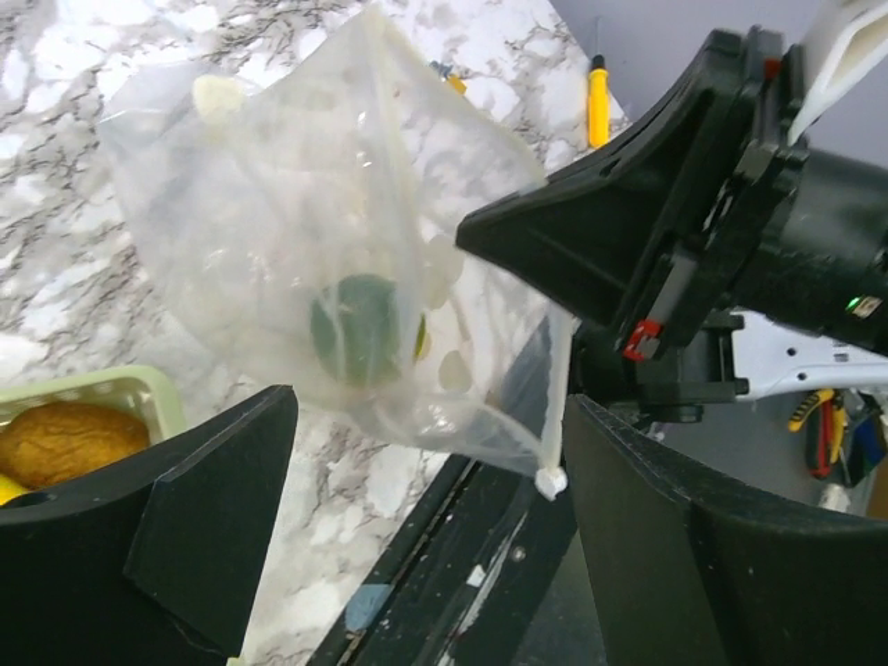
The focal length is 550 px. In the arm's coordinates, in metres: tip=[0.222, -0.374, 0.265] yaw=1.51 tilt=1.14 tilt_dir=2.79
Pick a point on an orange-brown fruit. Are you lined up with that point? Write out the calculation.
Orange-brown fruit: at (54, 441)
Spot straight below the gripper: (241, 425)
Error right in the image: about -0.098 m
Error up in the image: about -0.011 m
Image right, in the arm's axes = (cos(yaw), sin(yaw)) = (cos(1.51), sin(1.51)) = (0.061, 0.998)
Image up, in the arm's axes = (-sin(yaw), cos(yaw)) = (-0.998, 0.061)
Move = error right * image right + error up * image up = -0.098 * (0.061, 0.998) + (-0.011) * (-0.998, 0.061) = (0.005, -0.098) m
Goal = tip + move = (0.222, -0.374) + (0.005, -0.098) = (0.227, -0.472) m
Distance to move = sqrt(0.005^2 + (-0.098)^2) = 0.098 m
Lined up (within 0.02 m)? 0.098 >= 0.02, so no
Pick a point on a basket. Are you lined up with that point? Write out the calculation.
Basket: at (132, 382)
Spot straight below the gripper: (241, 425)
Error right in the image: about -0.067 m
Error up in the image: about 0.018 m
Image right, in the arm's axes = (cos(yaw), sin(yaw)) = (cos(1.51), sin(1.51)) = (0.061, 0.998)
Image up, in the arm's axes = (-sin(yaw), cos(yaw)) = (-0.998, 0.061)
Move = error right * image right + error up * image up = -0.067 * (0.061, 0.998) + 0.018 * (-0.998, 0.061) = (-0.022, -0.066) m
Goal = tip + move = (0.222, -0.374) + (-0.022, -0.066) = (0.200, -0.440) m
Distance to move = sqrt((-0.022)^2 + (-0.066)^2) = 0.070 m
Lined up (within 0.02 m)? 0.070 >= 0.02, so no
